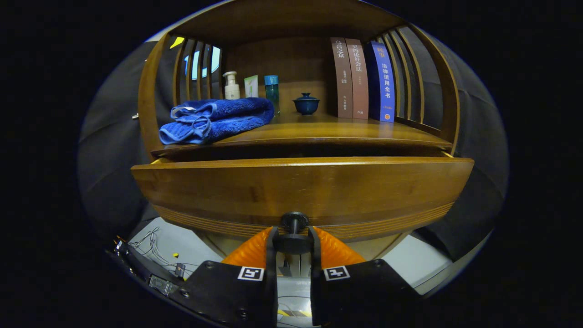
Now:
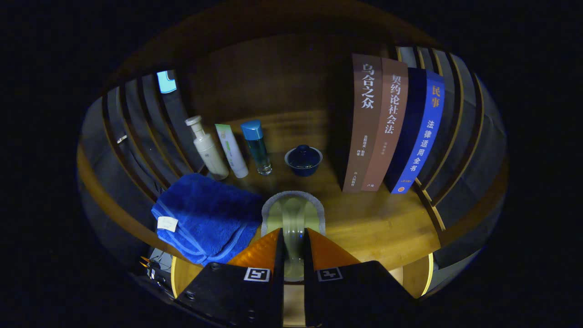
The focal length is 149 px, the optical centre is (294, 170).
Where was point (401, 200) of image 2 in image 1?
[388, 123]
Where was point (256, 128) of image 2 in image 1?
[274, 77]
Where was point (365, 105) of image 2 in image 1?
[339, 56]
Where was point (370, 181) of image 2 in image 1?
[358, 108]
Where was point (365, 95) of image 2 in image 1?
[338, 52]
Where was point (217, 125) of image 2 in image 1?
[245, 79]
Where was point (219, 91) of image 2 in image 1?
[249, 66]
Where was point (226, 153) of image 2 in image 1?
[247, 95]
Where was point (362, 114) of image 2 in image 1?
[339, 61]
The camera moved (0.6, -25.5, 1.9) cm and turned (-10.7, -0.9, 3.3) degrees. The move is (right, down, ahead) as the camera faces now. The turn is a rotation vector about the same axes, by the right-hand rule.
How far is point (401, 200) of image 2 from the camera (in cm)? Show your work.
Same point in image 1: (388, 123)
Lens distortion: too large to triangulate
Depth: about 22.9 cm
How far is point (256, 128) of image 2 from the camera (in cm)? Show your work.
Same point in image 1: (274, 77)
Lens distortion: too large to triangulate
Depth: about 26.7 cm
